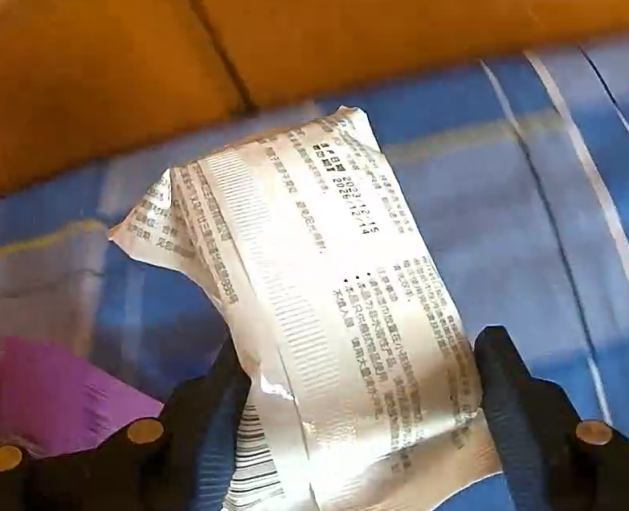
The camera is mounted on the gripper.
Question: Could you estimate how far the spot at x=532, y=63 is from the camera (m)?
Answer: 0.321 metres

Question: depth of the spot at x=495, y=196
Give it in m.
Answer: 0.283 metres

Question: From the camera's point of view, which is nearer: the spot at x=128, y=312 or the spot at x=192, y=101?
Answer: the spot at x=128, y=312

Question: Find the real distance, not the image one, between the spot at x=577, y=129 and the spot at x=128, y=312. Give it in m.
Answer: 0.325 metres

Question: Which is the more faraway one, the spot at x=577, y=129 or the spot at x=153, y=67?
Answer: the spot at x=153, y=67

Question: I want to know how far the spot at x=68, y=30 is from the camera. Give it in m.
Answer: 0.312 metres

